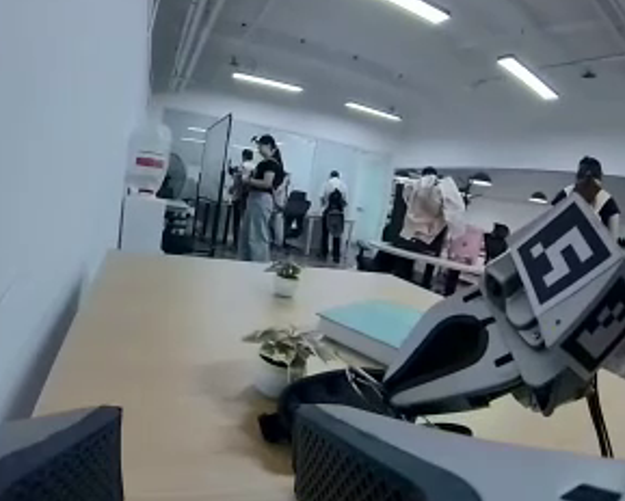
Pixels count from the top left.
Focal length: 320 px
The depth of the case at [314, 391] is 1.0 feet.
The straight-line distance between the case at [314, 391] and the surface at [424, 232] is 7.7 feet.
Seen from the camera, the surface at [141, 191] lies at a depth of 6.5 feet.
Ranking the surface at [269, 322] and the surface at [120, 372] by depth, the farther comes out as the surface at [269, 322].
Comparing the surface at [40, 350] with the surface at [262, 50], the nearer to the camera is the surface at [40, 350].
When the surface at [424, 232] and the surface at [487, 167] are compared by camera distance, the farther is the surface at [487, 167].
distance from the surface at [40, 350] to the surface at [262, 50] is roughly 18.8 feet
